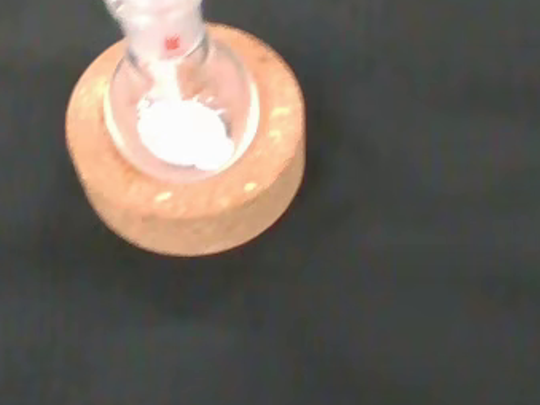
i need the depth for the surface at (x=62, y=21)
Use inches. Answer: 15.0
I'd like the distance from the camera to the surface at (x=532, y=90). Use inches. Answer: 14.2
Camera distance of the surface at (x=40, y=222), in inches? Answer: 13.3
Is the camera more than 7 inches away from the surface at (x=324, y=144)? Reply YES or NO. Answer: YES
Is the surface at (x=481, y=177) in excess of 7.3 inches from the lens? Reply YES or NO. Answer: YES
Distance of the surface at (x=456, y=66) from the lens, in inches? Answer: 14.5
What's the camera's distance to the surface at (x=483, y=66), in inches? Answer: 14.4
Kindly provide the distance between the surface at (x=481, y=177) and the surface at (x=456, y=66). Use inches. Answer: 1.9
